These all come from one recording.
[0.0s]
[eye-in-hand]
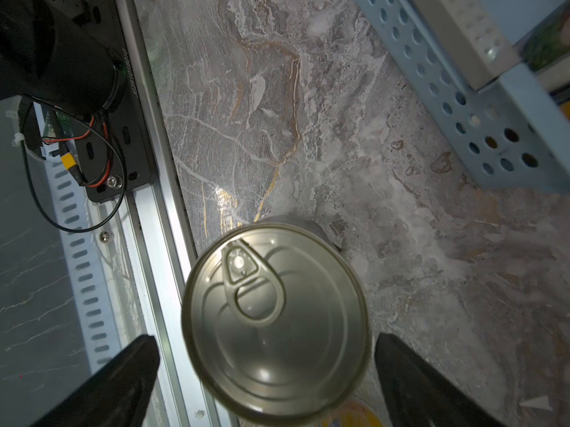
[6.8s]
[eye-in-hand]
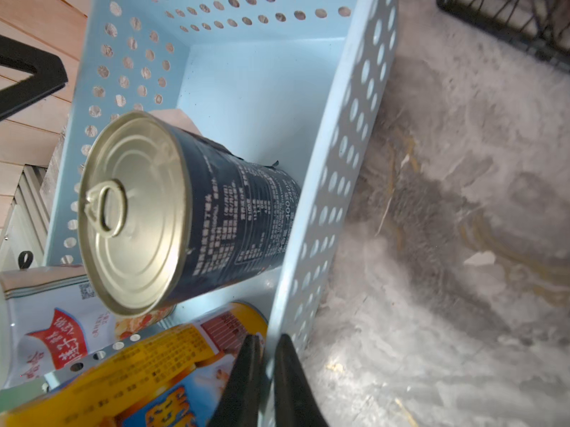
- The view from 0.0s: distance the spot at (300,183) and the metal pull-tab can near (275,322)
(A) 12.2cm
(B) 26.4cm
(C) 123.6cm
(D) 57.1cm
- A
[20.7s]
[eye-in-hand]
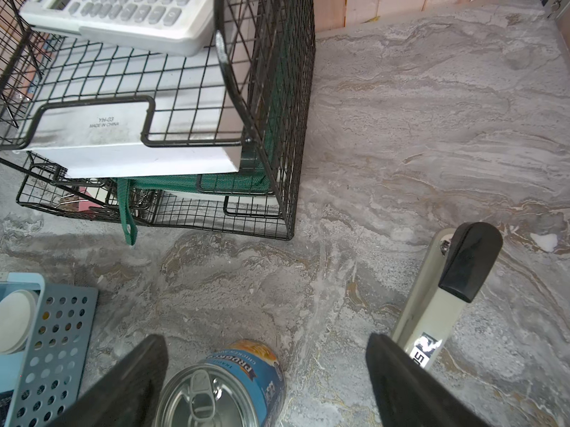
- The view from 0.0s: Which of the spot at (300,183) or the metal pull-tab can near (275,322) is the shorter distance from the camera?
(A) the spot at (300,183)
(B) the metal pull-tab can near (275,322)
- B
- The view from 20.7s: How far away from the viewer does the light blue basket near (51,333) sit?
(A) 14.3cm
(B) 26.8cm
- B
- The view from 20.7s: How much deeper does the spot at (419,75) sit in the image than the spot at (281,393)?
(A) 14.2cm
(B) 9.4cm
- B
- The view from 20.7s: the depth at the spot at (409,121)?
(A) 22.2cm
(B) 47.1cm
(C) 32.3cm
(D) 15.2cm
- C
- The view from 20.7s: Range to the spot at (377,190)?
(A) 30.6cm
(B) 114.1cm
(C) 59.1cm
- A
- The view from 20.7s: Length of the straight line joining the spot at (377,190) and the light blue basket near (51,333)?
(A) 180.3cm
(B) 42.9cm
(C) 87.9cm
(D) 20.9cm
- B
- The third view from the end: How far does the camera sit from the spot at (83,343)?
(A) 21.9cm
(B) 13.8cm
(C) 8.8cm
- A
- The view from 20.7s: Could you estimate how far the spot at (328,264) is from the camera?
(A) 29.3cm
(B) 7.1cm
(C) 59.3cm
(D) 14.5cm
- A
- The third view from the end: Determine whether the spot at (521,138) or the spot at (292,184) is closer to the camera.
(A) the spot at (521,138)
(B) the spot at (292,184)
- A
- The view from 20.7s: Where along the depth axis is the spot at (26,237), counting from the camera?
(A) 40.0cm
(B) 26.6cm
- A
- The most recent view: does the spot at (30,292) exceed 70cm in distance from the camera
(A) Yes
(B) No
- B
